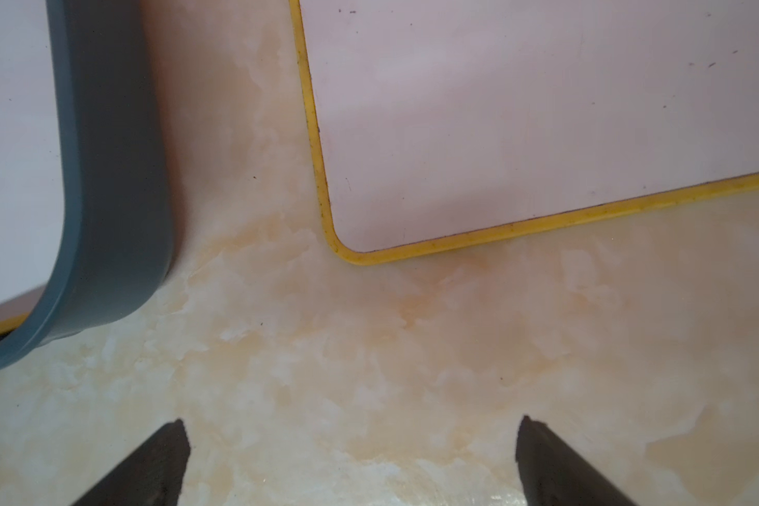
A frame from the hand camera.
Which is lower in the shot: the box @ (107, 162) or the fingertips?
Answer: The fingertips.
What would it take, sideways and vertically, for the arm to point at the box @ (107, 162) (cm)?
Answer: 9.7 centimeters to the left, then 5.5 centimeters up.
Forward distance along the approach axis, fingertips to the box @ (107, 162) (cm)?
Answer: 7.6 centimeters.
